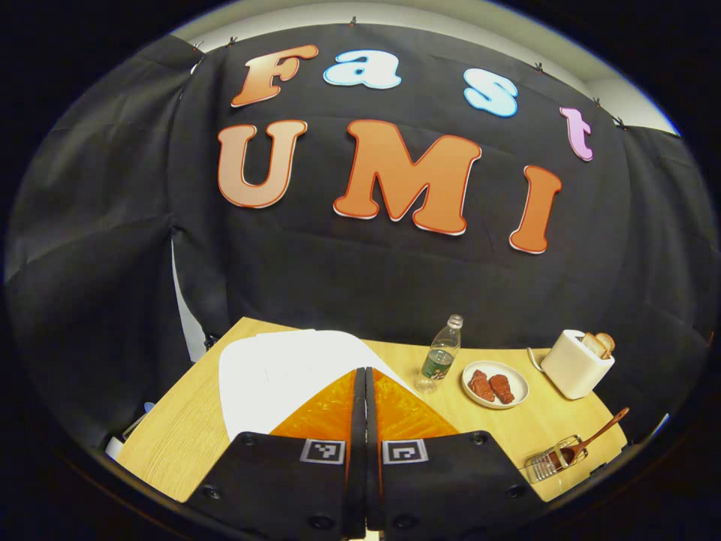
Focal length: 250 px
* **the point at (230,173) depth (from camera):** 595 mm
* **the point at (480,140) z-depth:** 495 mm
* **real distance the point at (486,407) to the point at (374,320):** 416 mm
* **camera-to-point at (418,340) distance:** 689 mm
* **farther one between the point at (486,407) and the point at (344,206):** the point at (344,206)
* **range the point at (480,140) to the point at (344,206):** 428 mm
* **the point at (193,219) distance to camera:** 679 mm
